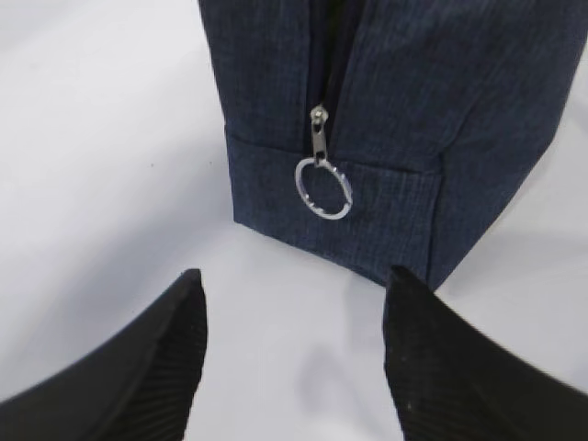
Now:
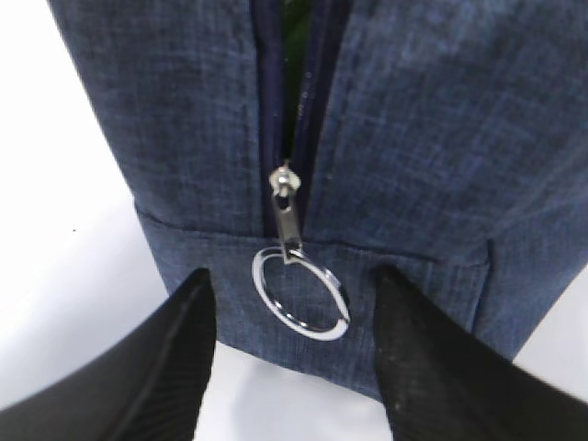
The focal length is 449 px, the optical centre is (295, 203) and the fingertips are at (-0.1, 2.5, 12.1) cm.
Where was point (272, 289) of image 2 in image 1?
[305, 191]
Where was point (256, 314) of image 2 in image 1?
[294, 210]
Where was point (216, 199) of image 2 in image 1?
[277, 126]
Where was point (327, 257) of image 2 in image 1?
[341, 169]
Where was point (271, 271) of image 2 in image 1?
[306, 177]
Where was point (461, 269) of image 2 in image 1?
[423, 176]
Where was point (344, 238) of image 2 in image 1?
[353, 156]
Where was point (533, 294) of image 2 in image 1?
[476, 203]
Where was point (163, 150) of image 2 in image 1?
[250, 93]
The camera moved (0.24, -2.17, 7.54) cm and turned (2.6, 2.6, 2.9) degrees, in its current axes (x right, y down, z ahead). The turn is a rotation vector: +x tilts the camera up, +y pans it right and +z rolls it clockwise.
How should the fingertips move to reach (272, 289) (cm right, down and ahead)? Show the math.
Same point in image 1: (305, 191)
Lens distortion: small
Without the rotation = (305, 191) rotated by (-2.6, -2.6, -2.9) degrees = (285, 211)
Disparity in y = 211 - 289 = -78 px
Pixels from centre = 211 - 203 = 8 px
Depth = (focal length * move down - pixels from centre * move ahead) / disparity = (449 * (-2.17) - 8 * 7.54) / (-78) = (-974.33 - 60.32) / (-78) = -1034.65 / (-78) = 13.3 cm
Right of the camera = (x - centre x) * depth / focal length = (272 - 295) * 13.3 / 449 = -0.7 cm
Down from the camera = (y - centre y) * depth / focal length = (289 - 203) * 13.3 / 449 = 2.5 cm
From the fingertips = (right, down, depth) - fingertips = (-0.7, 2.5, 13.3) - (-0.1, 2.5, 12.1) = (-0.6, 0.0, 1.2) cm
Would closing now pinch that exact spot? maybe
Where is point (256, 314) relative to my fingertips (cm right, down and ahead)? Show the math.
Same point in image 1: (294, 210)
Lens distortion: small
Without the rotation = (294, 210) rotated by (-2.6, -2.6, -2.9) degrees = (274, 231)
Disparity in y = 231 - 314 = -83 px
Pixels from centre = 231 - 203 = 28 px
Depth = (focal length * move down - pixels from centre * move ahead) / disparity = (449 * (-2.17) - 28 * 7.54) / (-83) = (-974.33 - 211.12) / (-83) = -1185.45 / (-83) = 14.3 cm
Right of the camera = (x - centre x) * depth / focal length = (256 - 295) * 14.3 / 449 = -1.2 cm
Down from the camera = (y - centre y) * depth / focal length = (314 - 203) * 14.3 / 449 = 3.5 cm
From the fingertips = (right, down, depth) - fingertips = (-1.2, 3.5, 14.3) - (-0.1, 2.5, 12.1) = (-1.1, 1.0, 2.2) cm
Would closing now pinch that exact spot? no
